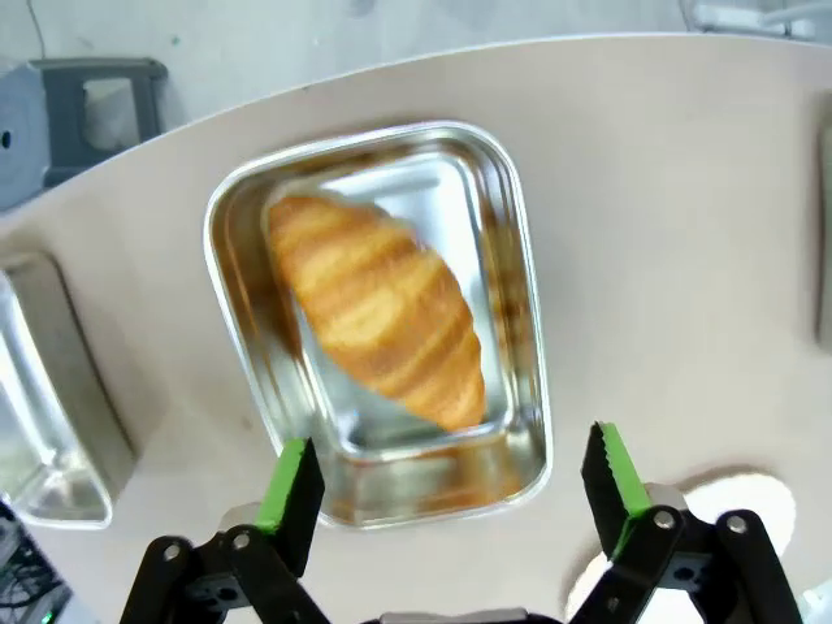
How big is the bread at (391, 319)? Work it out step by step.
True span: about 12.9 cm
Edge pixels: (323, 198), (454, 429)
Apparent span = sqrt((454 - 323)^2 + (429 - 198)^2) = 266 px
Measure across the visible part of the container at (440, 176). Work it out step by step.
True span: about 12.9 cm
Edge pixels: (238, 353), (536, 303)
Apparent span = sqrt((536 - 238)^2 + (353 - 303)^2) = 302 px
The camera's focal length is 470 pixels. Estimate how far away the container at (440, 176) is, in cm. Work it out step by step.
Distance = focal length * true span / apparent span = 470 * 12.9 / 302 = 20.1 cm
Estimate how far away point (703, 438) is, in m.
0.28
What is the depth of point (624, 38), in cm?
19.5
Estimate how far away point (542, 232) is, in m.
0.23
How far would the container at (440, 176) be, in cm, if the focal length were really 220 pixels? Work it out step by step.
Distance = focal length * true span / apparent span = 220 * 12.9 / 302 = 9.4 cm
